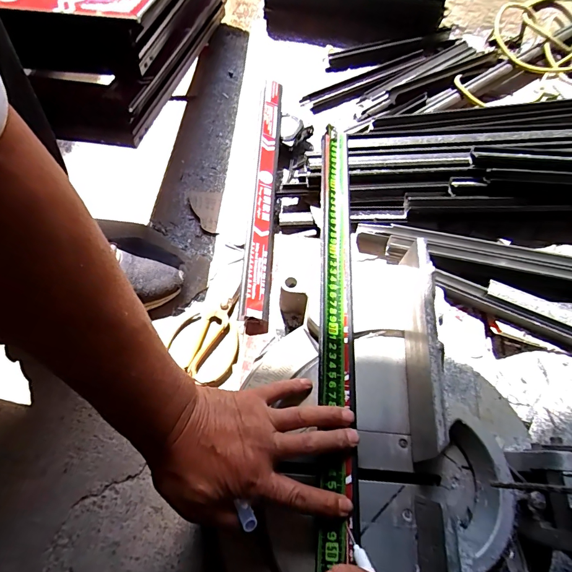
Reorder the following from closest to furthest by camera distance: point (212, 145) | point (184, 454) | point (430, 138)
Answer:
point (184, 454), point (430, 138), point (212, 145)

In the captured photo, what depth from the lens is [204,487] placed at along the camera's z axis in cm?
29.6

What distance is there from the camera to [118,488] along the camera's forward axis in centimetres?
45.2

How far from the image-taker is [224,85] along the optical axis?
0.763 metres

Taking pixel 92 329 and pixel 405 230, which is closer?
pixel 92 329

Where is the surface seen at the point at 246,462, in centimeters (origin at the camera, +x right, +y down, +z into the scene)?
(-3.2, 14.5, 30.7)

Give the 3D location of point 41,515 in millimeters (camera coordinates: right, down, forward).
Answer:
(-289, 272, 441)

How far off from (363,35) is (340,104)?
23.3 centimetres

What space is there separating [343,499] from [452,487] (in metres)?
0.116

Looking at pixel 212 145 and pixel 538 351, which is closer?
pixel 538 351

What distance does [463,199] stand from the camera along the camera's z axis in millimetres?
568

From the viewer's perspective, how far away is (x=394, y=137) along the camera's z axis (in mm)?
619

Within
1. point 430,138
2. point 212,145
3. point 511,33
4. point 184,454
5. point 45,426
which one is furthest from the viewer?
point 511,33

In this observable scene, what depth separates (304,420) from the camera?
334mm

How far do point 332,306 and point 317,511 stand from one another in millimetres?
196

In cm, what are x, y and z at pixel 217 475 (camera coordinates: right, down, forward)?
(-5.5, 15.2, 30.0)

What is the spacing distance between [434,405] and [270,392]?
151 mm

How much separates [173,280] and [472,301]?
1.368 feet

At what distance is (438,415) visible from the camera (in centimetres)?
32.8

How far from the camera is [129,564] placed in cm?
42.1

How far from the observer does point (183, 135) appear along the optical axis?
0.693m

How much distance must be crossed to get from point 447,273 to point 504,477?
0.264 metres

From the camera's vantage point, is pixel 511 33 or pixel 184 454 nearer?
pixel 184 454
